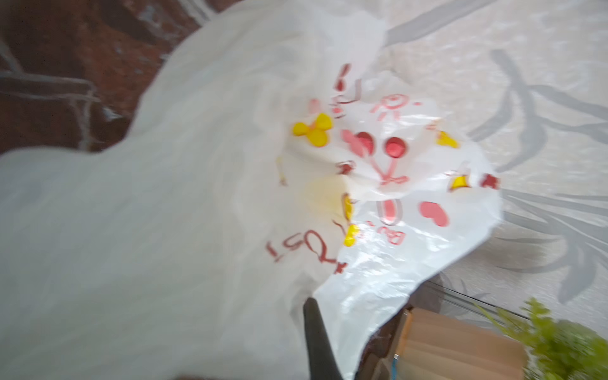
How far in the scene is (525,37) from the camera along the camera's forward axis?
0.236m

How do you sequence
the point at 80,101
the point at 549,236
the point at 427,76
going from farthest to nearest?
the point at 549,236 > the point at 427,76 > the point at 80,101

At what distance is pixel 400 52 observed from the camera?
31.1 centimetres

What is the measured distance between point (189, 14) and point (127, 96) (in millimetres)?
68

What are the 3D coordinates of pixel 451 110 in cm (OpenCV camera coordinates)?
(23.2, -11.5, 33.2)

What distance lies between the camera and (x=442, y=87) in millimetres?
316

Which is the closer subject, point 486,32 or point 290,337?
point 290,337

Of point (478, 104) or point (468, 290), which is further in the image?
point (468, 290)

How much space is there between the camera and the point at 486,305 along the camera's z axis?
0.692 m

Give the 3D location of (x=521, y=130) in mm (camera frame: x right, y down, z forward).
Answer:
(311, -78, 302)

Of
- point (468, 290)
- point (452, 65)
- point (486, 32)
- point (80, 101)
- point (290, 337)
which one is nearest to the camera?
point (290, 337)

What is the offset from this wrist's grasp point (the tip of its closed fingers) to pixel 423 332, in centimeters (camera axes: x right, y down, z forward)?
(24.6, 22.2, 33.8)

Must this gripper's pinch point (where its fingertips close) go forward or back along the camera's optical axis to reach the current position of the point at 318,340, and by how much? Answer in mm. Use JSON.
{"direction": "back", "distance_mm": 26}

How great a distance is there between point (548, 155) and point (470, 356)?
32.8cm

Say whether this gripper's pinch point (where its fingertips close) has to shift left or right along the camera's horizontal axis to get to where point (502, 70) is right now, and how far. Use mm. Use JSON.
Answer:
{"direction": "right", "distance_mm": 250}

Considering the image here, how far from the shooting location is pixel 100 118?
120 mm

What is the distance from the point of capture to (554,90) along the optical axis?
0.254 meters

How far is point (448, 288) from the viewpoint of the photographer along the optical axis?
74.4 centimetres

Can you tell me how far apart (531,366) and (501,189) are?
265 millimetres

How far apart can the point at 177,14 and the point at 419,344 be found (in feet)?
1.892

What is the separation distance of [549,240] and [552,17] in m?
0.380

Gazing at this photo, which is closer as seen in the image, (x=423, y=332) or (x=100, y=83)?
(x=100, y=83)

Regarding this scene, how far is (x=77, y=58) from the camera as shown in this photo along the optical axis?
11.2 cm

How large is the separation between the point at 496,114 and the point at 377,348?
1.332ft

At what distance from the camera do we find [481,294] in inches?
26.08

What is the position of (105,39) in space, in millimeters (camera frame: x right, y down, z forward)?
(-110, -79, 119)

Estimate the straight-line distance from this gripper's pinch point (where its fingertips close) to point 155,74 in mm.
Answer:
157
